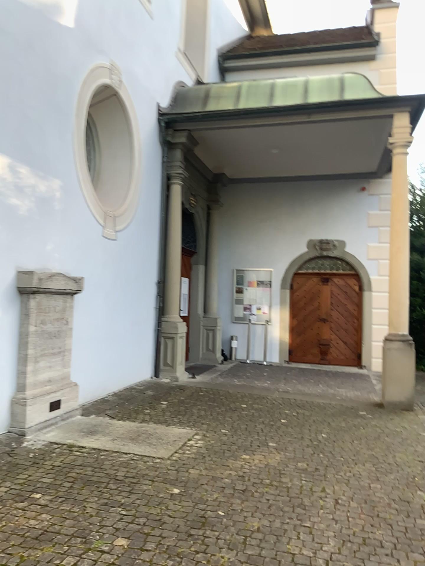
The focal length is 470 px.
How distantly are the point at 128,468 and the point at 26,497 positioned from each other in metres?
0.87

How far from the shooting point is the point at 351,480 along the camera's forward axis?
3771mm

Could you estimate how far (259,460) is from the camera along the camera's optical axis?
13.9ft

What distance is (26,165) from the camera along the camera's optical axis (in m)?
4.73

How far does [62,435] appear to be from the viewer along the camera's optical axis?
457 centimetres

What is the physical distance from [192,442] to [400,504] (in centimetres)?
201

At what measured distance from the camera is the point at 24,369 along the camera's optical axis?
480cm

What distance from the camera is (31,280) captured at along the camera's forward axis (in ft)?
15.9

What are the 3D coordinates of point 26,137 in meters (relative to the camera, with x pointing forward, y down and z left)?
(4.72, -1.40, 1.86)

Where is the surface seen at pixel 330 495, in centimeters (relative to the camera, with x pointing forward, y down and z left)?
(342, 159, -86)

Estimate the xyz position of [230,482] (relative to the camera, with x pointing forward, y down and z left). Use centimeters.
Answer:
(363, 159, -14)

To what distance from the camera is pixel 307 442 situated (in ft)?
15.9

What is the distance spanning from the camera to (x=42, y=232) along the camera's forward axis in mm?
4973

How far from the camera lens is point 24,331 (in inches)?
190

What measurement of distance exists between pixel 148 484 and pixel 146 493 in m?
0.17
